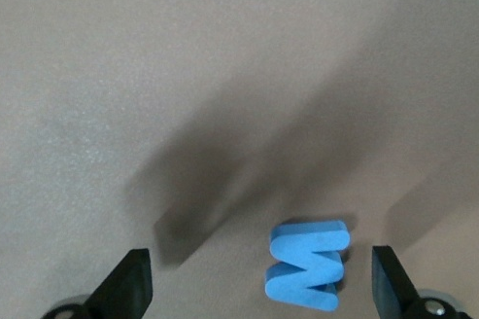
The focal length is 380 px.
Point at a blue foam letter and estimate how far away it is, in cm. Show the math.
Pixel: (307, 247)
Opposite edges: (298, 305), (312, 222)
Apparent span = sqrt((312 - 298)^2 + (305 - 222)^2) = 84 px
Actual span ≈ 3.5 cm
Depth = focal length * actual span / apparent span = 380 * 3.5 / 84 = 15.8 cm
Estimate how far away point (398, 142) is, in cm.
14.7
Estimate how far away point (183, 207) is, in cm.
14.9
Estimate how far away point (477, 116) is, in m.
0.146
